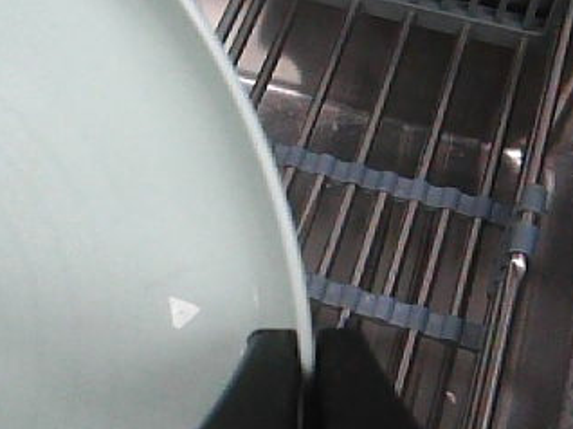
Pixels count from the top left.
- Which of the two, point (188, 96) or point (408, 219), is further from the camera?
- Point (408, 219).
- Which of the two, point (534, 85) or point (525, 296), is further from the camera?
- Point (534, 85).
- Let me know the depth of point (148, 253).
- 14.4 centimeters.
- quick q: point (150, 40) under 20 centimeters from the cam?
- Yes.
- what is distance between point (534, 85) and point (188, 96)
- 39.0 centimeters.
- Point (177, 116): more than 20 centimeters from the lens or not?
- No.
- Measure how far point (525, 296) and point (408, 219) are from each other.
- 8.3 centimeters.
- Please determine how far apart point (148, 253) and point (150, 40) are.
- 3.4 centimeters.
